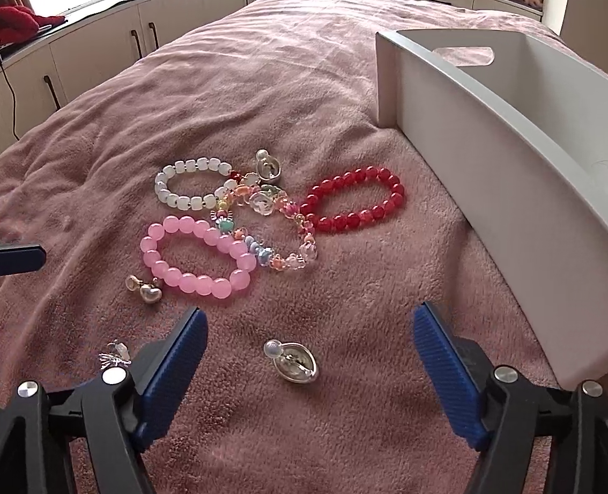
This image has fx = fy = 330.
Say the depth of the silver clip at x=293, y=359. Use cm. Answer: 15.9 cm
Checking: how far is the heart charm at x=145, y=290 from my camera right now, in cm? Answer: 18.6 cm
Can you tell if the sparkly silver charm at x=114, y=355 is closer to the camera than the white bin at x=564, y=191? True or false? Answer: false
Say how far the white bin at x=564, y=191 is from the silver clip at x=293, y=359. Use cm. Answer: 14.8 cm
